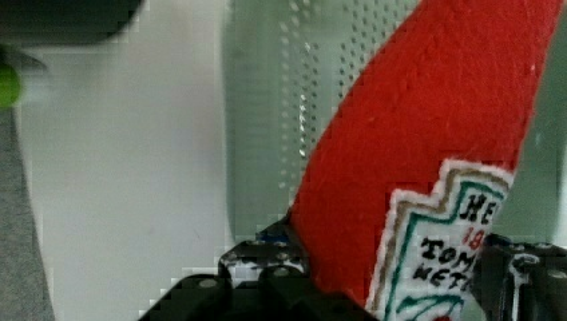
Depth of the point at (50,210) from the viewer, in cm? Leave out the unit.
26.1

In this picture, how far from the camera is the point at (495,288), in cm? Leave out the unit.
12.4

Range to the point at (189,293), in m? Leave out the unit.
0.097

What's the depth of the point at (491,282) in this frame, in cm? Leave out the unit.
12.7

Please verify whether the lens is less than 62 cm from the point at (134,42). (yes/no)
yes

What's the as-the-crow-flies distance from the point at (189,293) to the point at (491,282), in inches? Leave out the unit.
3.6

